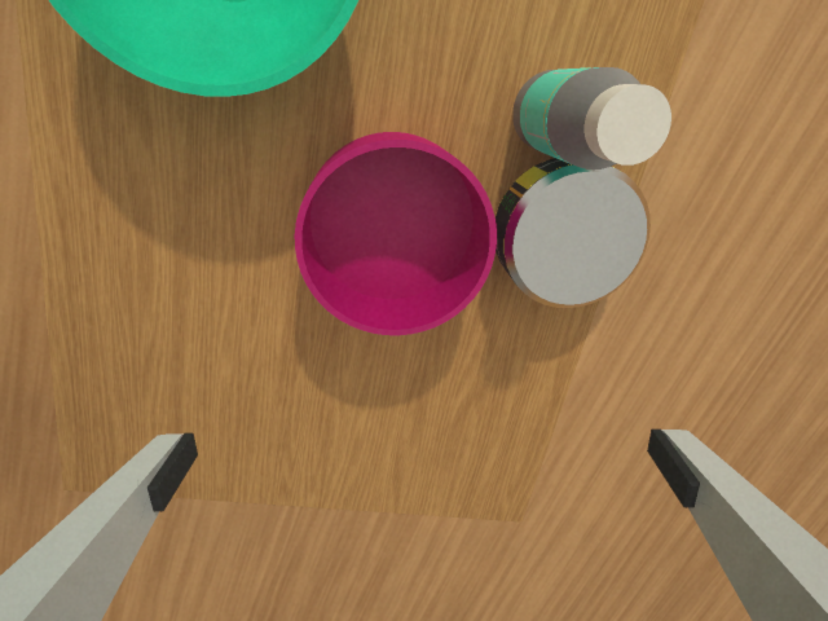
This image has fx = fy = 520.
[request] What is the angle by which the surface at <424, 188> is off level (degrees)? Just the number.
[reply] 0
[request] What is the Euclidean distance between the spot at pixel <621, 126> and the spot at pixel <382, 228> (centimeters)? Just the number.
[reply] 14.8
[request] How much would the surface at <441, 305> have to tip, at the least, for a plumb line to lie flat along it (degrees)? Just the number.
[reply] 0
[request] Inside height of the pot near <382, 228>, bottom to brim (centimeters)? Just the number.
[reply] 4.3
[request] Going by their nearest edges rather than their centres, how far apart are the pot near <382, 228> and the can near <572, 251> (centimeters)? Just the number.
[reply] 0.9
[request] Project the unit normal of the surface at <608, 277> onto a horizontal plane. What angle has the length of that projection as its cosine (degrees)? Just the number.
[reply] 90
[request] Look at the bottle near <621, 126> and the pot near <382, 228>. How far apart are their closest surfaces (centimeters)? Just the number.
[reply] 3.6
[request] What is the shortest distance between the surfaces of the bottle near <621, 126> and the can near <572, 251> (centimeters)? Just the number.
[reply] 0.4
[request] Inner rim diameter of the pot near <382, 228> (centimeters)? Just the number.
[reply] 9.8
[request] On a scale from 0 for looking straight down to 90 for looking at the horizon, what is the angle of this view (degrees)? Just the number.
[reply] 25
